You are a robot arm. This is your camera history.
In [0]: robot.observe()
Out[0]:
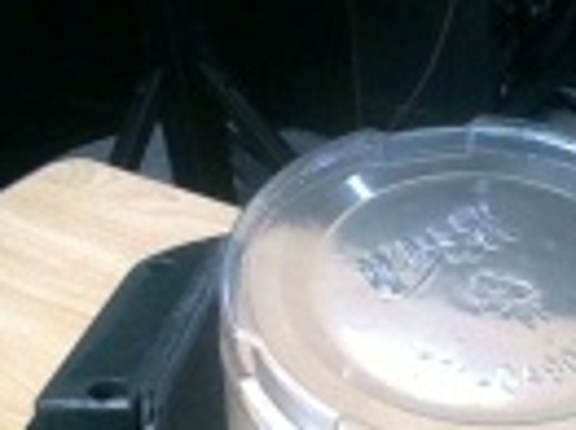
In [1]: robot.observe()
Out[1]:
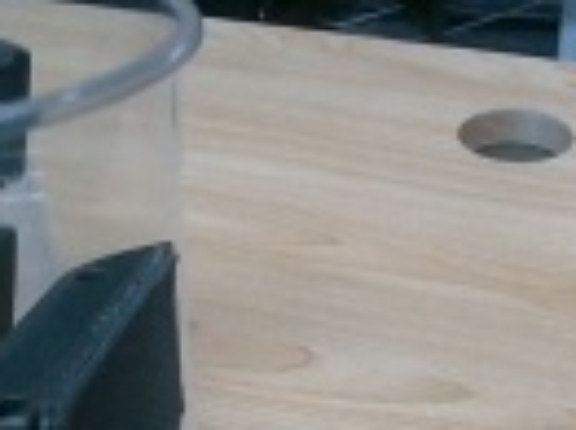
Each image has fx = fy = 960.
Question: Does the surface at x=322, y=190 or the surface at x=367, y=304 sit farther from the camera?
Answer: The surface at x=322, y=190.

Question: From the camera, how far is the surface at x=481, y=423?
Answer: 26.7cm.

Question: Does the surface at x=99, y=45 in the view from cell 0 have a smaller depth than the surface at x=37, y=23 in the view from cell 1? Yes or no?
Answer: No.

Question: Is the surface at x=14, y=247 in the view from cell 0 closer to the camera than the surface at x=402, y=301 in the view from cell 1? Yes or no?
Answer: No.

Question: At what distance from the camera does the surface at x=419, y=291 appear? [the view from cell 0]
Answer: 8.9cm.

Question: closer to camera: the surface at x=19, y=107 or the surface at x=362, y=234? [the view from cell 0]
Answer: The surface at x=362, y=234.

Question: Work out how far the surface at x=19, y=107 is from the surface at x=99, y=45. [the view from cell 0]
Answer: 18.0cm.

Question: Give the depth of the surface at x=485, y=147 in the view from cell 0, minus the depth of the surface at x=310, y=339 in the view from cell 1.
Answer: -20.1cm.

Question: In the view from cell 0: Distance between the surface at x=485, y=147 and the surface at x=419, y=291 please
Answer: 2.4cm.

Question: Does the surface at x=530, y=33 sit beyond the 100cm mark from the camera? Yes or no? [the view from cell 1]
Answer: Yes.

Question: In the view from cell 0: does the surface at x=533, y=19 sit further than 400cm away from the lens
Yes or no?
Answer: No.

